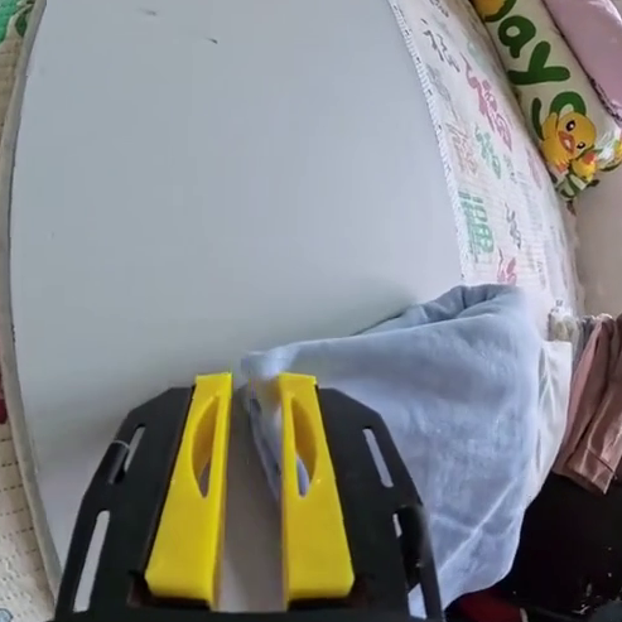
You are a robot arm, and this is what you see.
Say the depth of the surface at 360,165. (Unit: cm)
30.6 centimetres
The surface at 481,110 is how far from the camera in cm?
62.7 centimetres
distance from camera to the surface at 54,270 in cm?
14.6 centimetres
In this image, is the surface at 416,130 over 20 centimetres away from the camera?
yes
